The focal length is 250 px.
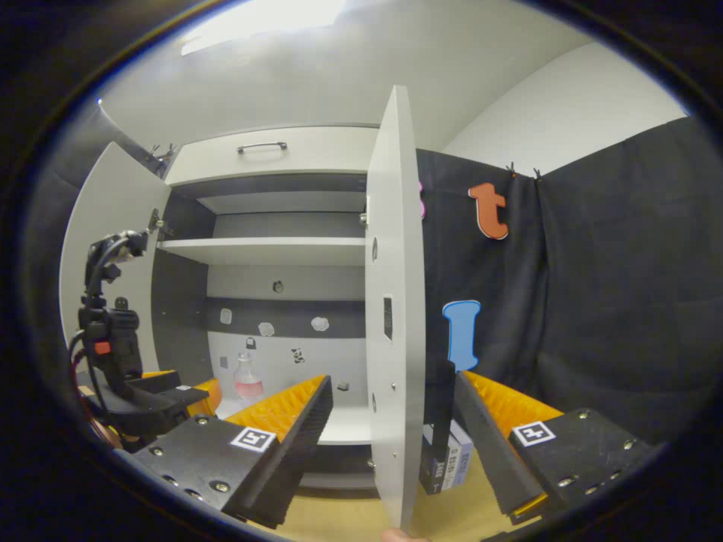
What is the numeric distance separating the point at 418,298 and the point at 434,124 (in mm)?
2519

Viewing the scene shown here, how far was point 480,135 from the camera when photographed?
5.186ft

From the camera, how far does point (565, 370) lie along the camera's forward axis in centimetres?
54.1

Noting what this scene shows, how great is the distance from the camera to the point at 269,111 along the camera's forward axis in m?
1.50

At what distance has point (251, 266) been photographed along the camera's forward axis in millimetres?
621

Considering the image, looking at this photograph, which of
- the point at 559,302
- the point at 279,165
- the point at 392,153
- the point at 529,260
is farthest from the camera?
the point at 529,260

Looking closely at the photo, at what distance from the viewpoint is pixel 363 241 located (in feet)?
1.33

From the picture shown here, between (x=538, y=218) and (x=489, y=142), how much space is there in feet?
3.88

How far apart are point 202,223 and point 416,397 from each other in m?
0.68

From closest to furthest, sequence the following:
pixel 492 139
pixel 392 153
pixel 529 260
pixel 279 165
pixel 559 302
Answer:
pixel 392 153, pixel 279 165, pixel 559 302, pixel 529 260, pixel 492 139

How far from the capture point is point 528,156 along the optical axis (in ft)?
3.46

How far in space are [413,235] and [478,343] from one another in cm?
75.1

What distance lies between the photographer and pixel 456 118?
1.77m

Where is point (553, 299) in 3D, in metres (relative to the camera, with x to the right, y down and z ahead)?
(0.693, 0.117, 0.662)

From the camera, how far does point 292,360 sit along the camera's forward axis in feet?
1.96

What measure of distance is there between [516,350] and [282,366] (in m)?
0.79

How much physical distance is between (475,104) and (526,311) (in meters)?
2.13

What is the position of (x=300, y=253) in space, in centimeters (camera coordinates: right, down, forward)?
(-12.4, -4.0, 47.1)

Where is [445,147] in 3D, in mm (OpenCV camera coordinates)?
(886, -1562, 2226)

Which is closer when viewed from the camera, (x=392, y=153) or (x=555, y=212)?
(x=392, y=153)

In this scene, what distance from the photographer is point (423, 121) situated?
73.94 inches

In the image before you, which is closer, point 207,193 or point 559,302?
point 207,193
